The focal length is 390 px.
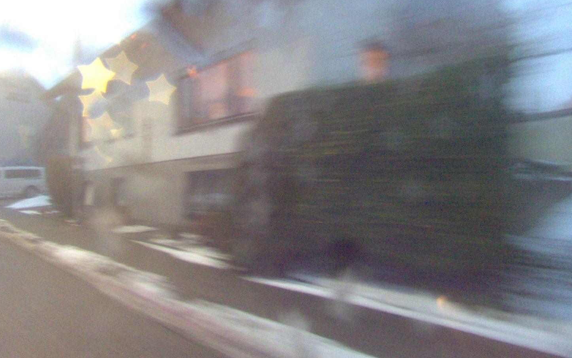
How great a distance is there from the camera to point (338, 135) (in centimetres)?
446

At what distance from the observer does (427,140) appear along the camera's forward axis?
377cm

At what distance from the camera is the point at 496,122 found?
3.40 meters

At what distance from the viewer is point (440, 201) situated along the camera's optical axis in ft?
12.1

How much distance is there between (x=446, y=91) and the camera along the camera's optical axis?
370 centimetres

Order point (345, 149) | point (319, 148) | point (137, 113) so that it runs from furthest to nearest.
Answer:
point (137, 113), point (319, 148), point (345, 149)

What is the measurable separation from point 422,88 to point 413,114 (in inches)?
10.2

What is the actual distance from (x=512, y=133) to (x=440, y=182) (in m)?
0.71

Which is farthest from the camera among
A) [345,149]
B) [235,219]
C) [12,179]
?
[12,179]

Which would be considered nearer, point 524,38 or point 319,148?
point 524,38

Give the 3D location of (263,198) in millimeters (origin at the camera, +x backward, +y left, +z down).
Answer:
(-5058, 287, 241)

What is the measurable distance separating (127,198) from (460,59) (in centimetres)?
1021

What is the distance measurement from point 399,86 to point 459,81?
62cm

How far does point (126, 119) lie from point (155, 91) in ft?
6.34

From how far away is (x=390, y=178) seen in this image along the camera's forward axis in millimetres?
4091

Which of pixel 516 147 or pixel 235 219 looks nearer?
pixel 516 147

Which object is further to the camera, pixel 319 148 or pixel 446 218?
pixel 319 148

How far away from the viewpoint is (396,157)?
13.2 ft

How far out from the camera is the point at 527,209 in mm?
3313

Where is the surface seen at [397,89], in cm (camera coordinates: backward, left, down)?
(-411, -117, -91)

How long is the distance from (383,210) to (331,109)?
130 cm

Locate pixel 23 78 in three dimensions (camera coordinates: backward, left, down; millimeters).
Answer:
(-33954, 23109, -8591)

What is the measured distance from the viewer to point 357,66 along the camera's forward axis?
434 cm
